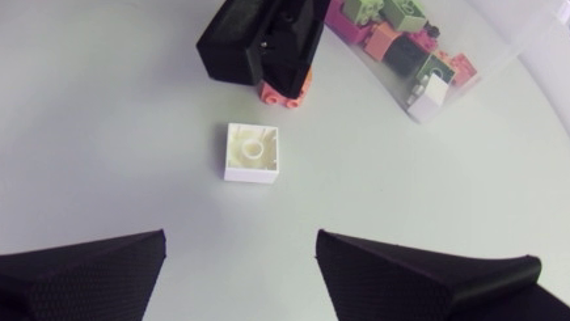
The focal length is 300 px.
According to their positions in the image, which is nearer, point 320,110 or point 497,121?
point 320,110

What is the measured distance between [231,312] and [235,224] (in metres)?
0.055

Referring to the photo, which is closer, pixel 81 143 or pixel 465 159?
pixel 81 143

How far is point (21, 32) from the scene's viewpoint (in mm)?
200

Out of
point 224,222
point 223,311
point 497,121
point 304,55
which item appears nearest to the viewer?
point 304,55

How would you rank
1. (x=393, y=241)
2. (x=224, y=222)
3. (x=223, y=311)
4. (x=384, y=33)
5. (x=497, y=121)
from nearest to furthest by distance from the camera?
1. (x=223, y=311)
2. (x=224, y=222)
3. (x=393, y=241)
4. (x=384, y=33)
5. (x=497, y=121)

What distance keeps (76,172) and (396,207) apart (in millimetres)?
232

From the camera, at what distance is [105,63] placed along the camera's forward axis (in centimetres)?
20.6

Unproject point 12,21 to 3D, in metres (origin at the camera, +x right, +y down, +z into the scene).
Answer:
(-0.303, -0.164, 0.203)

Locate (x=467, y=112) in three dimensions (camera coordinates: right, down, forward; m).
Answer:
(0.206, -0.053, 0.286)

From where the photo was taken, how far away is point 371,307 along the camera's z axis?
0.071 m

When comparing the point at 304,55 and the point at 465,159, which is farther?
the point at 465,159

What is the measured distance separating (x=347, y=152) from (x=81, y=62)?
0.234 meters

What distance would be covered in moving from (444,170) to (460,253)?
0.074 m

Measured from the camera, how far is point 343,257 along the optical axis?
8.8 centimetres

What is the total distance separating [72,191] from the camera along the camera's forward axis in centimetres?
16.1

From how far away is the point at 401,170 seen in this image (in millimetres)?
229

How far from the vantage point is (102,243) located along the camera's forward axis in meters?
0.070

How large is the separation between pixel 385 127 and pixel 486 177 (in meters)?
0.131

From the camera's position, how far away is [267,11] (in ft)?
0.337

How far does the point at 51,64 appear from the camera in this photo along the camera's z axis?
7.64 inches

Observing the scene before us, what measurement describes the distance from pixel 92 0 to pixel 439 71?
34.0 centimetres

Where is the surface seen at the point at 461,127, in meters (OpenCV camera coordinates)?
(0.187, -0.034, 0.272)
